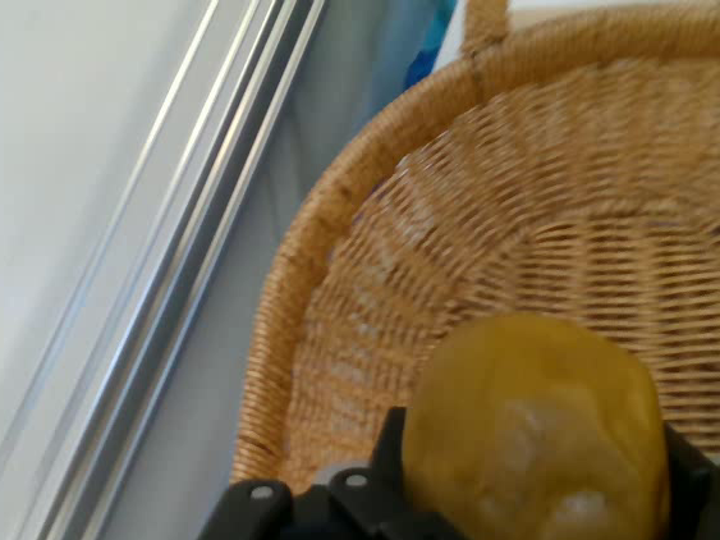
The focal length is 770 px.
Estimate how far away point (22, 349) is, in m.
0.45
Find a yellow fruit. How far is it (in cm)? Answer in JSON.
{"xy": [536, 443], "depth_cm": 13.3}
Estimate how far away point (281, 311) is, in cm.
29.6
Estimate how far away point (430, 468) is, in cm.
14.4
